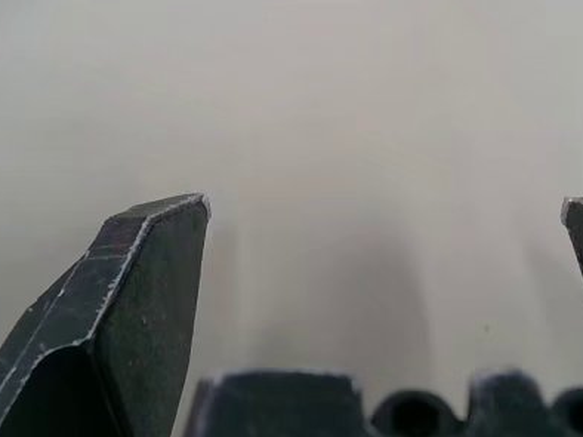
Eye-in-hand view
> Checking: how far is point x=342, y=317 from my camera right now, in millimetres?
117
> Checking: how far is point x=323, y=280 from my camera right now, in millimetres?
122
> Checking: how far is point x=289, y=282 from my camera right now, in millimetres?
121
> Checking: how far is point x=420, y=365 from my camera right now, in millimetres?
112
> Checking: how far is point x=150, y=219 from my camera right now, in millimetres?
79
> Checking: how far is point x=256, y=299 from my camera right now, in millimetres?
118
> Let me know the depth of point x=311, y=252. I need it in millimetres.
125
